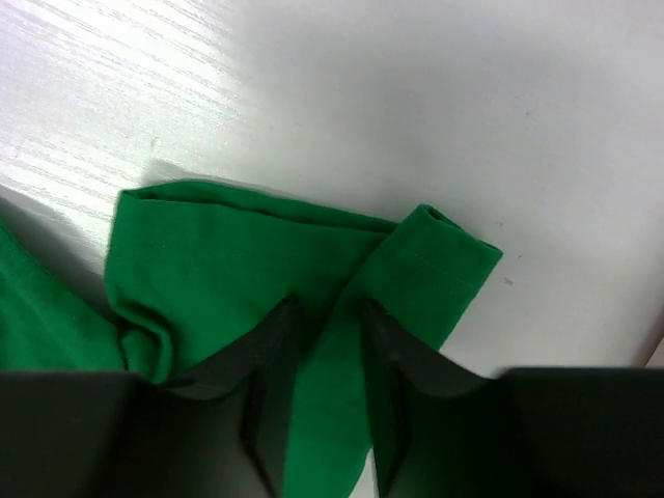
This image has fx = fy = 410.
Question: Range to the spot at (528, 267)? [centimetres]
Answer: 15.9

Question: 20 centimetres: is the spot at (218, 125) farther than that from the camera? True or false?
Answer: False

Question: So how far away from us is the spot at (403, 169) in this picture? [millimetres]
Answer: 136

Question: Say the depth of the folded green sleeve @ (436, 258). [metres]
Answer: 0.141

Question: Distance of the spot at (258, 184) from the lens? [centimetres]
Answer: 13.2

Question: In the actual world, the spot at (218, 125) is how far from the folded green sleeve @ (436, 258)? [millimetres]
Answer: 83

